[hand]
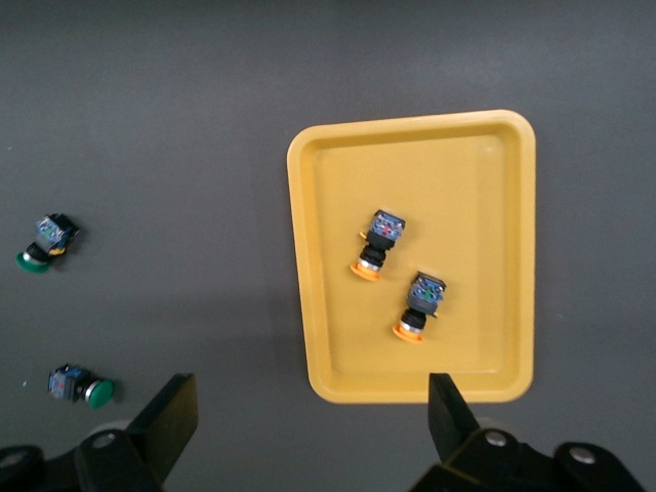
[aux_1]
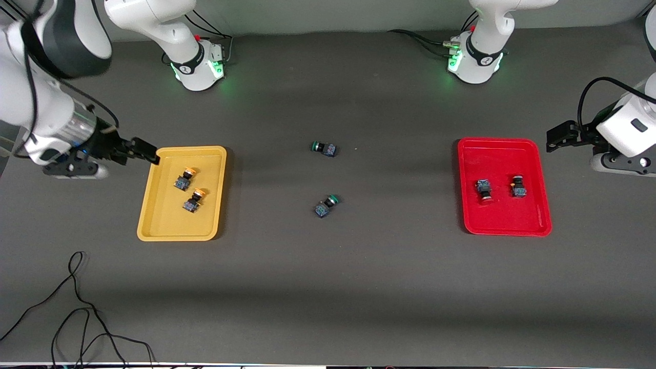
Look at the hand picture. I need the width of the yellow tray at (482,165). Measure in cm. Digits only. 26.6
